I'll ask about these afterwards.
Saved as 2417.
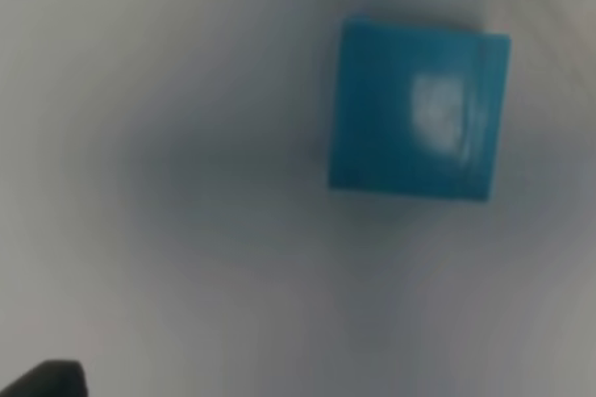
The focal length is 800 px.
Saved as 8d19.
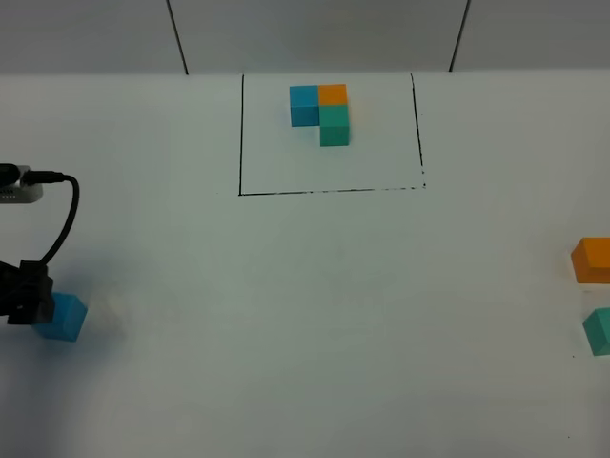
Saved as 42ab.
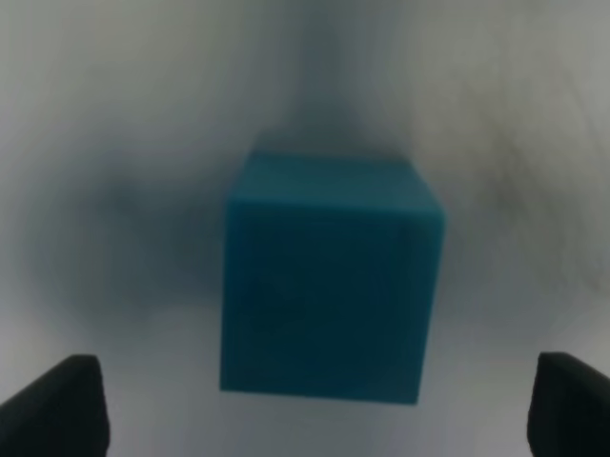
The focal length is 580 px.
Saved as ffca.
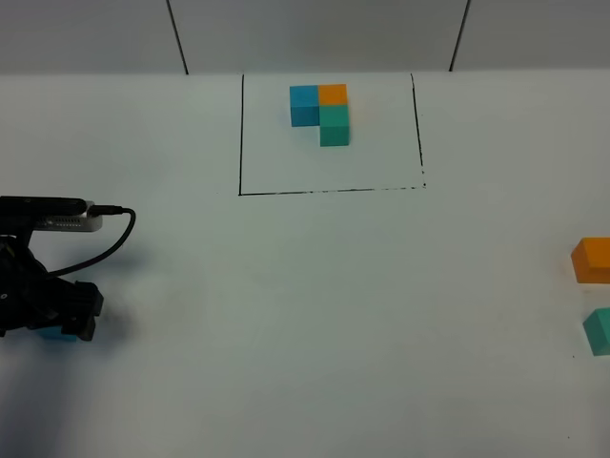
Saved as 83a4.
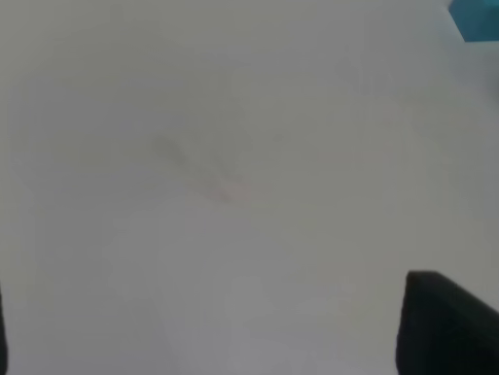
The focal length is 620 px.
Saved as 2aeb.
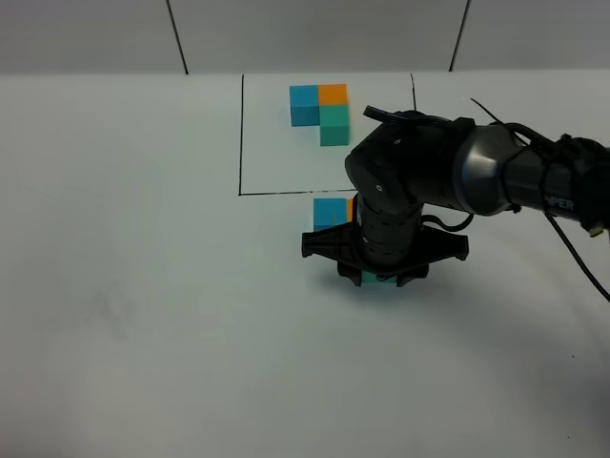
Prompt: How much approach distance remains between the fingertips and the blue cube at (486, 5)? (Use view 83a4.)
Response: 38.2 centimetres.

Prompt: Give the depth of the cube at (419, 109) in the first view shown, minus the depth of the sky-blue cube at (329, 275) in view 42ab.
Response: 8.4 centimetres.

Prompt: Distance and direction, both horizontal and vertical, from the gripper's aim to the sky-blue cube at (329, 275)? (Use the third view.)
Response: 0.0 centimetres right, then 2.6 centimetres up.

